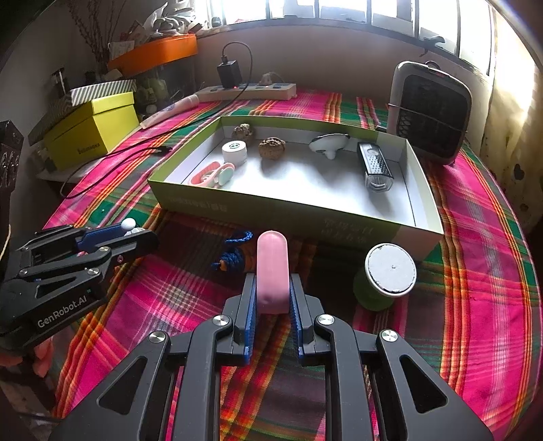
In the photo, the white-lidded green jar appears, relative to the power strip, more to the right.
In image terms, the vertical direction the power strip must move to reach the pink clip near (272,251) is down.
For the white-lidded green jar to get to the pink clip, it must be dragged across the image to the left.
